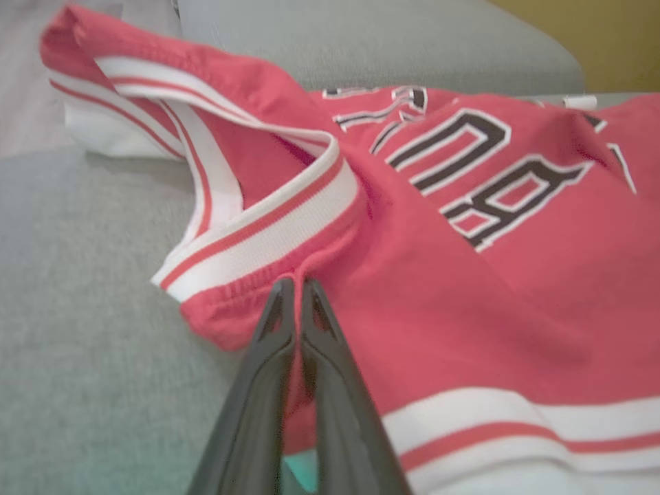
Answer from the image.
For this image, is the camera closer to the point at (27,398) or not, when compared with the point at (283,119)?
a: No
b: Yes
b
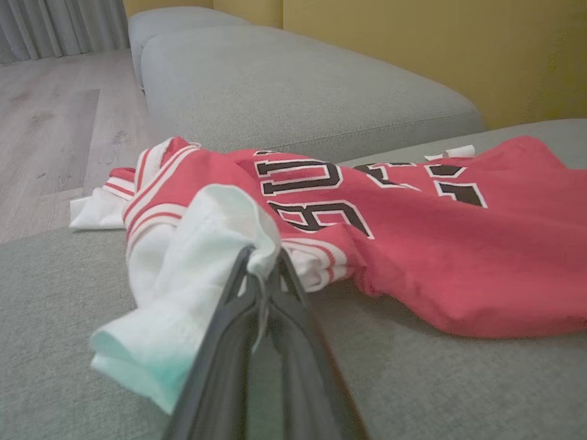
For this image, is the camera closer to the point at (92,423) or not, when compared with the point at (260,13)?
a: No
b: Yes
b
